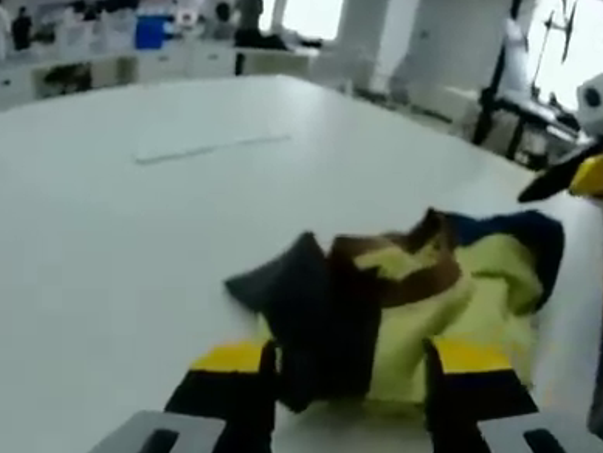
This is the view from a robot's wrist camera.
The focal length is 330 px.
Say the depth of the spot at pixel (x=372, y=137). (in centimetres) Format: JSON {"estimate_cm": 67.0}
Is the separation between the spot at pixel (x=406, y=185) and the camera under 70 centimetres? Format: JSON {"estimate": true}
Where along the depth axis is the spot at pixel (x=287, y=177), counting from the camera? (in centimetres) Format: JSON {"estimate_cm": 45.0}
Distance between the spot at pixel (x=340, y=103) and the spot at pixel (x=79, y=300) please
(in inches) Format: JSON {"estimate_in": 34.5}
